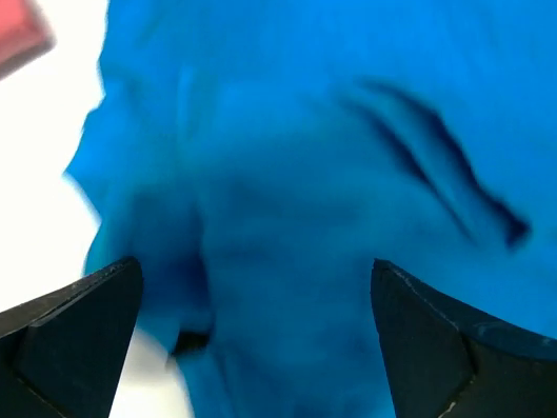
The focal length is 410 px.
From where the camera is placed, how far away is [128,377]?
18.5cm

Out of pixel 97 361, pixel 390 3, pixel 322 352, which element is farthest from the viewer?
pixel 322 352

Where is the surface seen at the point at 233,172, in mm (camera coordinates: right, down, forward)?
(-18, -14, 162)

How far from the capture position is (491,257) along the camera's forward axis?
0.173m

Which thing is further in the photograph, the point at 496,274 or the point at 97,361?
the point at 496,274

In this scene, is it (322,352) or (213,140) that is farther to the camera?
(322,352)

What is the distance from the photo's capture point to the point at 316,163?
0.164m

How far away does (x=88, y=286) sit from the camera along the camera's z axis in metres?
0.110

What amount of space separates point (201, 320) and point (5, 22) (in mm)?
131

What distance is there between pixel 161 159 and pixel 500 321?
0.404ft

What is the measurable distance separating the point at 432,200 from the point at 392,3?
3.01 inches

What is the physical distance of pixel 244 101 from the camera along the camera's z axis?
0.519 ft

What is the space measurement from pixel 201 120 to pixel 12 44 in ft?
0.234

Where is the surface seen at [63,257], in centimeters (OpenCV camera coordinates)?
(-9.2, 2.1, 17.4)

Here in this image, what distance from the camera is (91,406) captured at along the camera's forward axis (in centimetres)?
10.6

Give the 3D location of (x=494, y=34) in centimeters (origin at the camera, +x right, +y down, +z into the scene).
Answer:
(8.1, -6.5, 15.7)

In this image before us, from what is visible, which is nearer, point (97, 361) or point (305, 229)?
point (97, 361)

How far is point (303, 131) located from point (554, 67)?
0.098 meters

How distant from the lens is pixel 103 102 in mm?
156

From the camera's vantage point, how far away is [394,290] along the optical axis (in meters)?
0.121

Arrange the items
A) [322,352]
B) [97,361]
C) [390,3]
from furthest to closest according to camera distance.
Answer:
[322,352] > [390,3] > [97,361]

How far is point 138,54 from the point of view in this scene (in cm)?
15.3

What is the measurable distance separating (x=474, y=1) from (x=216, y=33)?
0.096 m
